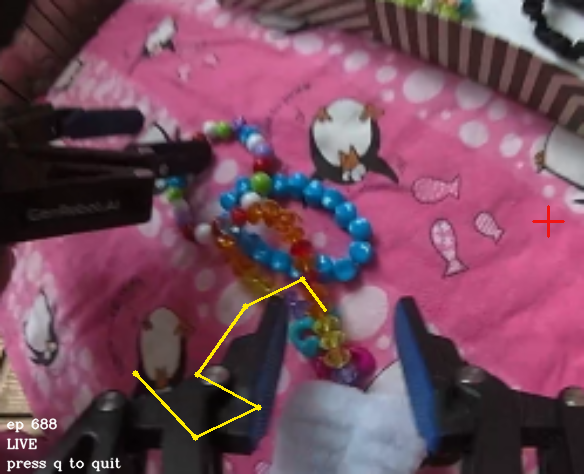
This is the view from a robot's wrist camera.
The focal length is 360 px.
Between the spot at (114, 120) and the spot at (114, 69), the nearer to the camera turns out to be the spot at (114, 120).
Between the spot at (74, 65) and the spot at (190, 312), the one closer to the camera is the spot at (190, 312).
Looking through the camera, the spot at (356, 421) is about 9.8 cm away.
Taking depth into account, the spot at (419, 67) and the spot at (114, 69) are 24.0 cm apart.
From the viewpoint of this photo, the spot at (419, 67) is 16.0 cm away.
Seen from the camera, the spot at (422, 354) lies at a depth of 8.6 cm.
